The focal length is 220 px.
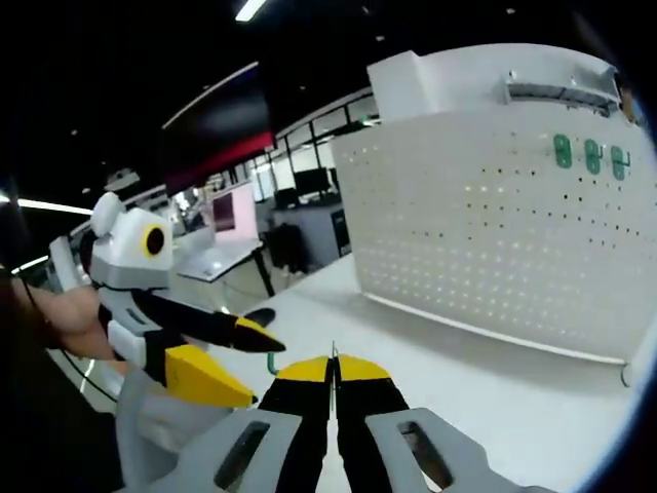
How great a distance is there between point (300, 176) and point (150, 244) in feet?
10.173

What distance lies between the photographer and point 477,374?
0.799ft

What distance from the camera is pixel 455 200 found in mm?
283

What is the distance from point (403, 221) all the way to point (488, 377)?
1.000 feet

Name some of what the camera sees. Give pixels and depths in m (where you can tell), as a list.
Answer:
- green hook (272, 363)
- pegboard (513, 237): 0.229 m

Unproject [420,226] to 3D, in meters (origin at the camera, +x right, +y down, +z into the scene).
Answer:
(0.150, -0.048, 0.349)

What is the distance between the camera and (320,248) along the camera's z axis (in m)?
2.677

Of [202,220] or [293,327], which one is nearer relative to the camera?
[293,327]

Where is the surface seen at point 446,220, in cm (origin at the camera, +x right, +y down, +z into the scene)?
(17.9, -5.4, 30.7)

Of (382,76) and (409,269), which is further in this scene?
(382,76)

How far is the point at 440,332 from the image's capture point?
14.01 inches

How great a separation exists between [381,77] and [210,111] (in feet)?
8.592

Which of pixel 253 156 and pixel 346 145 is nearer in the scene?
pixel 346 145

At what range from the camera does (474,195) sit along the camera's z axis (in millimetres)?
256

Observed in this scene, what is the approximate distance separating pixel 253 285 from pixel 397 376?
266.1 centimetres

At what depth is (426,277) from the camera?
0.377 metres

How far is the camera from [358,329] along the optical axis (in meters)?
0.426

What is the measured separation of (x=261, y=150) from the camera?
59.6cm
